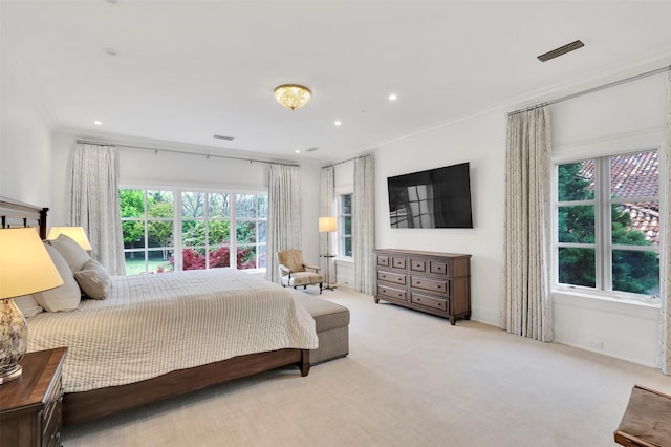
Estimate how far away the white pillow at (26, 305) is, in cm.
215.6
